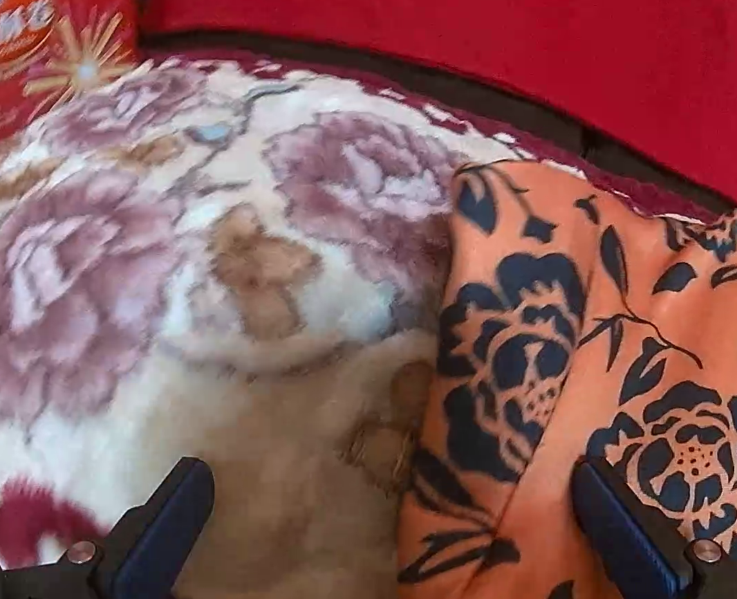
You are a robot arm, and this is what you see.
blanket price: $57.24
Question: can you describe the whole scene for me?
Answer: a fuzzy cream blanket with big purple and brown flowers fills much of the view, with an orange cloth with dark floral prints lying on its right side. there's a bright red surface behind them and part of a red printed package in the top left corner. two dark gripper fingers poke in from the bottom.

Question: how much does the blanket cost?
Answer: the blanket costs $57.24.

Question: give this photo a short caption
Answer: a gripper reaching toward an orange floral cloth on a flowery plush blanket.

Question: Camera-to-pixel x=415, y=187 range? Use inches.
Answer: 9.5

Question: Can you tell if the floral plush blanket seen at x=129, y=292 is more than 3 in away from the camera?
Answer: yes

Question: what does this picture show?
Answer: it shows a robot-style gripper over a soft flower-patterned blanket with an orange and dark floral fabric on top of it.

